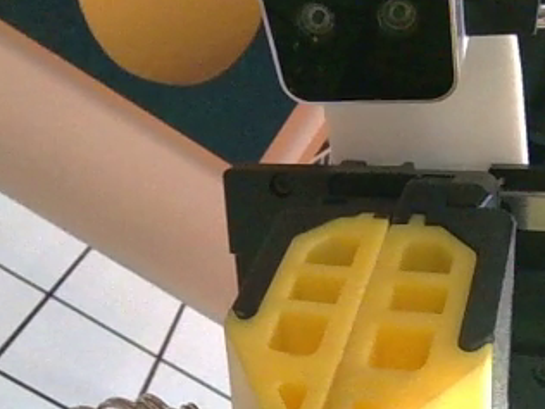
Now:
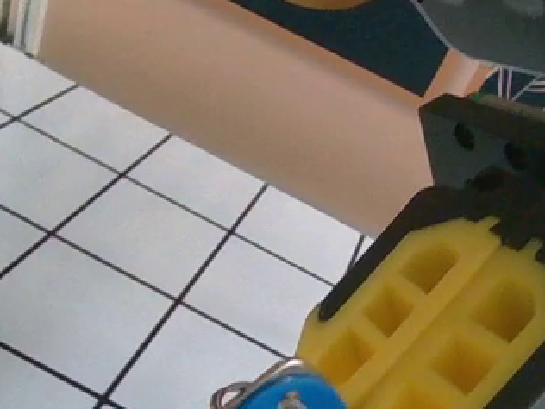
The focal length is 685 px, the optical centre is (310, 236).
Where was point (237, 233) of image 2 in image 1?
[56, 297]
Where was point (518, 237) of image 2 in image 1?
moved
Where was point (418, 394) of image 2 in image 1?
moved
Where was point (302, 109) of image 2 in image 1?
[131, 175]
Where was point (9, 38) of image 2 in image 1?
out of view
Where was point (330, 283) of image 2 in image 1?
[148, 352]
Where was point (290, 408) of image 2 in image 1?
moved
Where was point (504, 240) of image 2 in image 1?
moved
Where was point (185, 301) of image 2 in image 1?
out of view
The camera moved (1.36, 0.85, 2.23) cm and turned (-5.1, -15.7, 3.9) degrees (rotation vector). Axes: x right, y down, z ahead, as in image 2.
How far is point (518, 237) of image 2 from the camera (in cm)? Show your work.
Match in image 1: it moved, so can't triangulate
Depth by eye ≈ 12.1 cm
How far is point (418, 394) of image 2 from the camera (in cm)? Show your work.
Match in image 1: it moved, so can't triangulate
Depth by eye ≈ 11.4 cm
